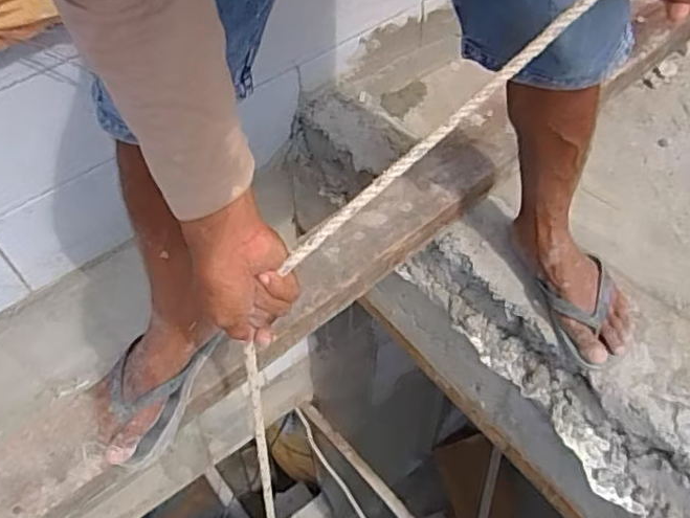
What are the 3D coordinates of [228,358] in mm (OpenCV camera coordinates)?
(-160, 136, 871)

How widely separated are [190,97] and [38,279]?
30.05 inches

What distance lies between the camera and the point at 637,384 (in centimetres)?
88.7

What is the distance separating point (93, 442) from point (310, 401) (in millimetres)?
1308

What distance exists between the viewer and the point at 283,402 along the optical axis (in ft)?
6.71

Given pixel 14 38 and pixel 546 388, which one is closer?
pixel 14 38

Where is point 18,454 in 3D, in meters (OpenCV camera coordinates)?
(-0.420, 0.251, 0.807)

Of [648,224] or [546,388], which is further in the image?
[648,224]

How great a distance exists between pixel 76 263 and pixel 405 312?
1.954 ft

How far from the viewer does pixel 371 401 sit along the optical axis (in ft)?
8.78

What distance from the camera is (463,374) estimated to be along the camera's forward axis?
1.13 m

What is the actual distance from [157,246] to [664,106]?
1043 mm

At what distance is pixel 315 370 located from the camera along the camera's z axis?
201.9cm

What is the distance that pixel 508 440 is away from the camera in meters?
1.12

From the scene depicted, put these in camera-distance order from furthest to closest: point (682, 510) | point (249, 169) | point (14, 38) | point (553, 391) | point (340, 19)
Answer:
point (340, 19) → point (553, 391) → point (682, 510) → point (14, 38) → point (249, 169)

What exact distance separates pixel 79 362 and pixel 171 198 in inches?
36.64

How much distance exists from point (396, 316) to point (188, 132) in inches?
32.75

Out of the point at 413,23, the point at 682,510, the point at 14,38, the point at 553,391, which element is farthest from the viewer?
the point at 413,23

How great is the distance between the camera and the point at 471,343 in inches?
41.56

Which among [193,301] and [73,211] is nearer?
[193,301]

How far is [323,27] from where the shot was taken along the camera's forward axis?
109.3 cm

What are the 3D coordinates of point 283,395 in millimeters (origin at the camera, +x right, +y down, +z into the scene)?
(-197, 431, 2026)

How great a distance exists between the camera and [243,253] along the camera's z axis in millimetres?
506
